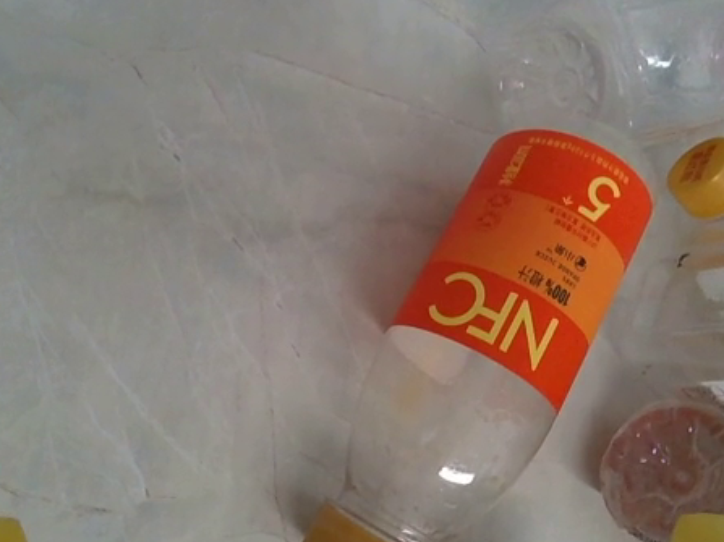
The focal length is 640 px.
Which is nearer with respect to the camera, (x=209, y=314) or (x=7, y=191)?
(x=7, y=191)

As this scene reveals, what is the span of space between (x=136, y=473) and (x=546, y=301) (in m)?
0.126

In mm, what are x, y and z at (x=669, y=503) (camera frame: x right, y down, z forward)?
(107, 81, 218)

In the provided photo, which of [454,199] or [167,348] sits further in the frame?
[454,199]

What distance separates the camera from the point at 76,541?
0.167m

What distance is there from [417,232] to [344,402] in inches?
2.67

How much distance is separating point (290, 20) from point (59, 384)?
141 millimetres

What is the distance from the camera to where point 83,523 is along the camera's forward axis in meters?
0.168

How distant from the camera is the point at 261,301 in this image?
203 millimetres

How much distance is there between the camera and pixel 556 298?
0.182 meters

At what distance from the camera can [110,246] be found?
0.183 metres

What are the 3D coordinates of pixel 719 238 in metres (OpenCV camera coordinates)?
(0.140, -0.012, 0.252)

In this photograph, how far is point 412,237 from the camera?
0.765 feet

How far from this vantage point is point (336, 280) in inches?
8.51

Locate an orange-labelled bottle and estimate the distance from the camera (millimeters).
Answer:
(514, 292), 180 millimeters

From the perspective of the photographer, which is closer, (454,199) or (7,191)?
(7,191)

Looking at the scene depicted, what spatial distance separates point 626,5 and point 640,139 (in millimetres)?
44

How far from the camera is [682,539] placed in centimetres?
8.9
